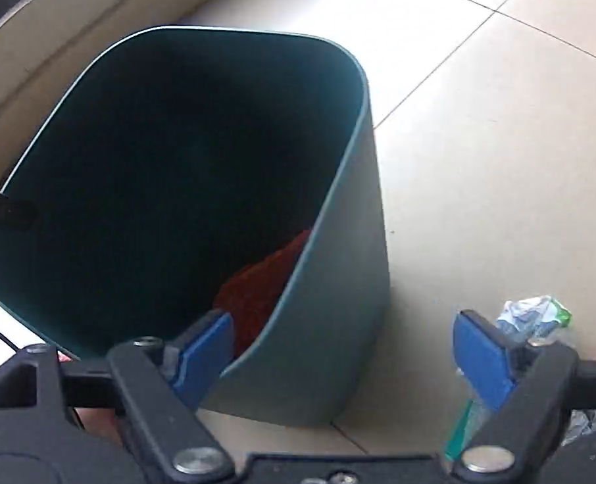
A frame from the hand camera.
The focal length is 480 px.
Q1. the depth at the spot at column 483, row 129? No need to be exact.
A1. 55 cm

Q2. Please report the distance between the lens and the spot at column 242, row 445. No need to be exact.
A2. 46 cm

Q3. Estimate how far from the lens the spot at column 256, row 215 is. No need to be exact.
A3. 49 cm

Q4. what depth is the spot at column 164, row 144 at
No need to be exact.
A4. 41 cm

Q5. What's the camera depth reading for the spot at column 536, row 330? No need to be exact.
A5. 40 cm

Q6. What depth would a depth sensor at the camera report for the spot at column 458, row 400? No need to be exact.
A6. 43 cm

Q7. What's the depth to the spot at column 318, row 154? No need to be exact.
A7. 38 cm

